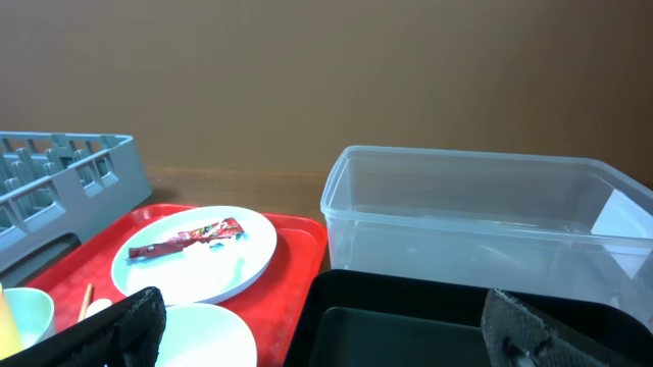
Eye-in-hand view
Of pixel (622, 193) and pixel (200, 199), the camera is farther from pixel (200, 199).
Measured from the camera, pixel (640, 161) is 21.6 inches away.
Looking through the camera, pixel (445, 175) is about 17.2 inches away.
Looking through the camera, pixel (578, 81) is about 20.0 inches away.
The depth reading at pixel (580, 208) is 16.2 inches.
